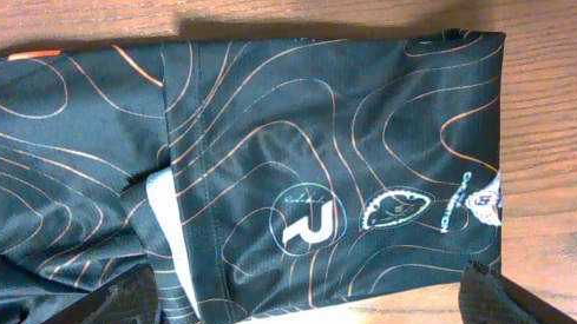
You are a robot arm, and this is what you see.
The point at [290, 212] sits 224 mm from the camera.
The estimated depth of the point at [414, 165] from the camera is 208 mm.
Measured point to point, the point at [198, 10] and the point at [290, 212] are 123 mm apart.
Between the point at [94, 322] and the point at [178, 238], the one lying at greater depth is the point at [178, 238].
The Euclidean distance from the point at [461, 146] to the point at [94, 322] measures 187 mm.
The estimated depth of the point at [240, 24] from the camera is 207 mm.
From where the picture was taken, the point at [461, 146] is about 201 mm away.
